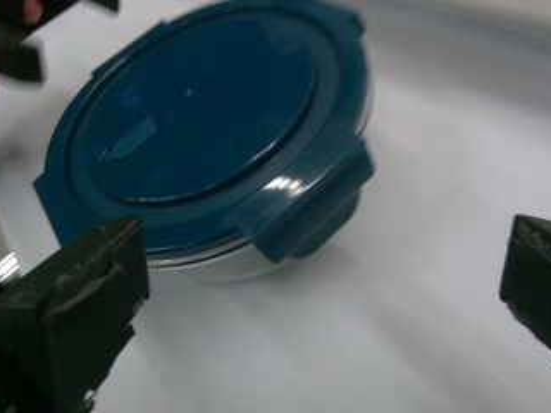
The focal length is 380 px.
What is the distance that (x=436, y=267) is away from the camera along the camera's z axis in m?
0.161

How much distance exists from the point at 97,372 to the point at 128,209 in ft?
0.257

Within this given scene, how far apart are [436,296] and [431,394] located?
1.51 inches

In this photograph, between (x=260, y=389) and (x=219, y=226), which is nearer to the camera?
(x=219, y=226)

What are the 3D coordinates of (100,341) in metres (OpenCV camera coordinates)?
(-0.032, 0.025, 0.069)

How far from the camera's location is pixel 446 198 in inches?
6.93

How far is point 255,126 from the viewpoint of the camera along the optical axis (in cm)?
13.9

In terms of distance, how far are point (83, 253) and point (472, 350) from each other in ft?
0.462

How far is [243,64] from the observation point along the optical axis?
161mm

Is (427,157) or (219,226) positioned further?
(427,157)

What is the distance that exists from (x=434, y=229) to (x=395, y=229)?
1.8 cm

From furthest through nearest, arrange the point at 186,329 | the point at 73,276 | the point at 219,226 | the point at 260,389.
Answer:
the point at 186,329 → the point at 260,389 → the point at 219,226 → the point at 73,276

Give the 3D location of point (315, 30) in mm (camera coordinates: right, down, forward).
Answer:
(17, -75, 159)

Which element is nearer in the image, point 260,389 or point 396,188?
point 260,389

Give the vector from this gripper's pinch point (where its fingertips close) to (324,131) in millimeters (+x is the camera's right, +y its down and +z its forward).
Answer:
(4, -32, 16)

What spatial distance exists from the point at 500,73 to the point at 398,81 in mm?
55

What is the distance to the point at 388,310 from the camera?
6.25 inches

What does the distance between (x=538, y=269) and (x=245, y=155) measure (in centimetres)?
9.3

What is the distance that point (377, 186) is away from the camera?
19.1cm

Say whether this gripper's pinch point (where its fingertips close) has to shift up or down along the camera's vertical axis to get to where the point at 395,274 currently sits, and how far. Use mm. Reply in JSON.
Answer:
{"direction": "down", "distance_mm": 24}

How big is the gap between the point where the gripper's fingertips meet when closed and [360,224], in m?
0.076

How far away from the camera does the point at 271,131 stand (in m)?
0.135

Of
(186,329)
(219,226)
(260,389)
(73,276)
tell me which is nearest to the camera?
(73,276)

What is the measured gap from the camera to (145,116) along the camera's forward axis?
0.536ft

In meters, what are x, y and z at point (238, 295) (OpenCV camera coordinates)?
(-0.018, 0.043, 0.184)

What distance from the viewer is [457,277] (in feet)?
0.513

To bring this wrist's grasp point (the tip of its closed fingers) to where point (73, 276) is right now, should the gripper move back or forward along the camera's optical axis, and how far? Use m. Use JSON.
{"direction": "back", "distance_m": 0.047}
